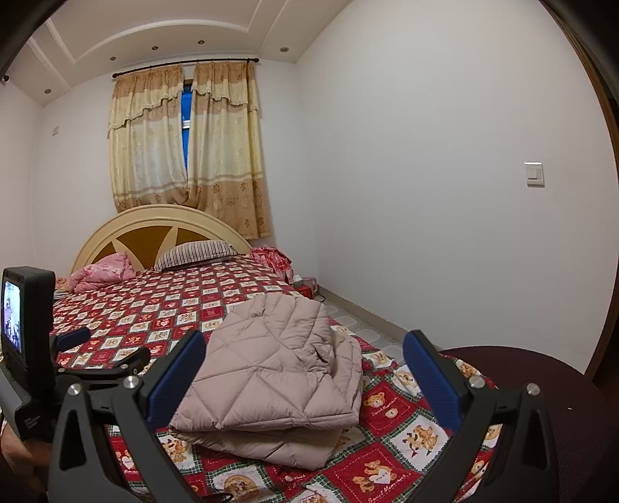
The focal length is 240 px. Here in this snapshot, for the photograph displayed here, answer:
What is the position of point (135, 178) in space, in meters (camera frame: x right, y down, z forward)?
(-1.382, -0.705, 1.522)

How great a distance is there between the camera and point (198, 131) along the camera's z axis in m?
1.625

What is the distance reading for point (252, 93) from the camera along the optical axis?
171.9cm

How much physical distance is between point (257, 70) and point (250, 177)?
47.42 inches

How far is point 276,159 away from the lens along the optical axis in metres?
1.979

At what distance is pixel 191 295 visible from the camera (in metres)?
0.890

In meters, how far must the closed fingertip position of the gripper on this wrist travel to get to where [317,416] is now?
0.112

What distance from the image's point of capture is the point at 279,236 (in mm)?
2091

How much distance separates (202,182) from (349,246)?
4.185 ft

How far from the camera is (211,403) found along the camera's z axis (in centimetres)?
18.2

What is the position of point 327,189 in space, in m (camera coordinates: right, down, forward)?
(0.208, -0.594, 1.838)

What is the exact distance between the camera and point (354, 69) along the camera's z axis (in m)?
1.194

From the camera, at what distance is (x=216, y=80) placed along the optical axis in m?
1.563

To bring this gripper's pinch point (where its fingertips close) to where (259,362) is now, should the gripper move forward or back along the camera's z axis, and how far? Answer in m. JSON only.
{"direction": "forward", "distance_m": 0.096}

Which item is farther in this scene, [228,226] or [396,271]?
[228,226]

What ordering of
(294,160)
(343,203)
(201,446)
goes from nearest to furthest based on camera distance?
(201,446) < (343,203) < (294,160)

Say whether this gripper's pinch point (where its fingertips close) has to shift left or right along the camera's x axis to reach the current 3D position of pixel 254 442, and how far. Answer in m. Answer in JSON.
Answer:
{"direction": "left", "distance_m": 0.047}

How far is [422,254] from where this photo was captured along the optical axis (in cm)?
112.9

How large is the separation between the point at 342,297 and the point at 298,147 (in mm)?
1417

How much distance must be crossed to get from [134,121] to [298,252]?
1.959m

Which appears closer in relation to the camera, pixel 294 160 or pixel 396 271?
pixel 396 271

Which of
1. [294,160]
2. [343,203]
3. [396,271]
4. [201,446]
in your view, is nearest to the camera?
[201,446]

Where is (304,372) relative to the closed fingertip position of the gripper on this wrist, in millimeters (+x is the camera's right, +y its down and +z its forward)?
(2, 74, 96)

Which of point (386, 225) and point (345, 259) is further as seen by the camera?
point (345, 259)

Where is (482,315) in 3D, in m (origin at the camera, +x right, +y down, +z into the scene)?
(0.830, 0.236, 0.837)

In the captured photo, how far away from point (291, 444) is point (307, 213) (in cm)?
207.3

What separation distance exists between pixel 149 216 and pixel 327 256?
153.8 cm
